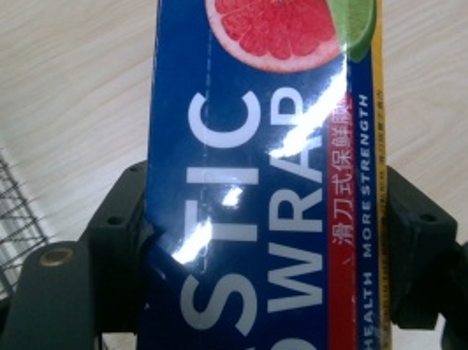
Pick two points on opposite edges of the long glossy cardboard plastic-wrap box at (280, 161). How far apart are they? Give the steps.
Actual size ≈ 4.7 cm
Edge pixels: (148, 161), (384, 161)
Apparent size = 384 - 148 = 236 px
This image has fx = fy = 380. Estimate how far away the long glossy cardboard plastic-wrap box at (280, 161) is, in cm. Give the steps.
Depth = focal length × actual size / apparent size = 380 × 4.7 / 236 = 7.6 cm
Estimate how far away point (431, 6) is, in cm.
27.3
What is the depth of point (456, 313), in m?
0.068
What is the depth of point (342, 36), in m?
0.078
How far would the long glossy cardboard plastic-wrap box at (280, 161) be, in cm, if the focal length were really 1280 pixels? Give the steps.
Depth = focal length × actual size / apparent size = 1280 × 4.7 / 236 = 25.5 cm
